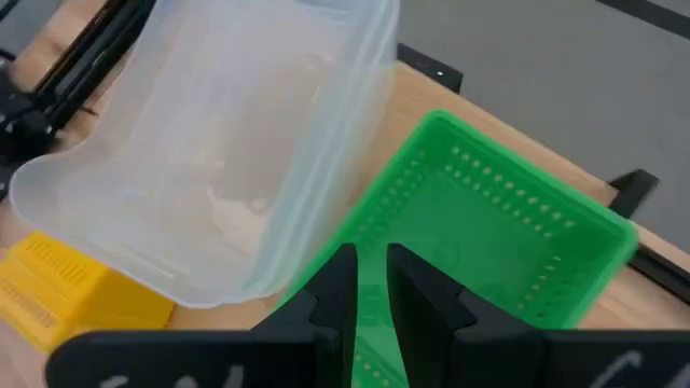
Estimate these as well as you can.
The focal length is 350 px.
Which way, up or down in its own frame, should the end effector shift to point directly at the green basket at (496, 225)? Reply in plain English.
Go down.

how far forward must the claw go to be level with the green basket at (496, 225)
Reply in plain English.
It's 0.100 metres.

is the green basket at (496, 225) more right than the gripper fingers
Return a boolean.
True

